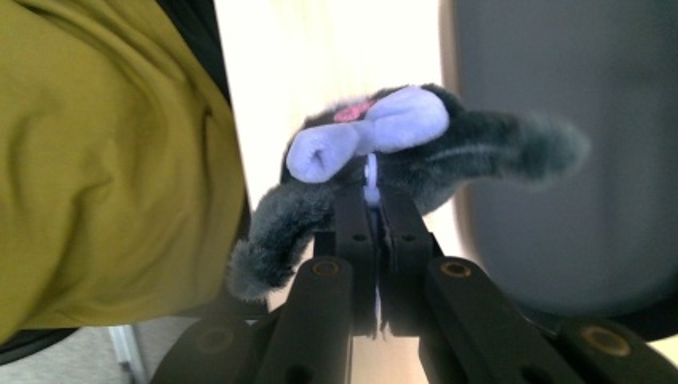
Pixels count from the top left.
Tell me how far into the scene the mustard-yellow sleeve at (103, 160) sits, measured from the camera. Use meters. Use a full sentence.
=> Along the camera's viewing axis, the mustard-yellow sleeve at (103, 160) is 0.288 meters out.
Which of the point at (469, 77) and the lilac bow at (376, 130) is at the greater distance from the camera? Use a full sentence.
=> Measured from the camera, the farther of the point at (469, 77) and the lilac bow at (376, 130) is the point at (469, 77).
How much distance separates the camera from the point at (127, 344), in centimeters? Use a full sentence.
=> In camera coordinates, the point at (127, 344) has a depth of 132.1 centimeters.
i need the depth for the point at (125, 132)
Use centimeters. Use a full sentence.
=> From the viewpoint of this photo, the point at (125, 132) is 29.5 centimeters away.
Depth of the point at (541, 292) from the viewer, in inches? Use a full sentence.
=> The depth of the point at (541, 292) is 9.7 inches.
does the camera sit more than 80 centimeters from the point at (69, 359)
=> yes
